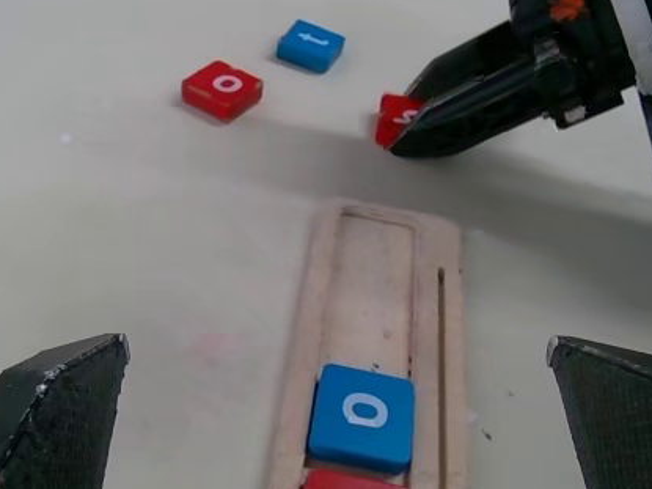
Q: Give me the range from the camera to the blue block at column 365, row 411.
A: 181 mm
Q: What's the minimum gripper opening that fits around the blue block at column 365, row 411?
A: 29 mm
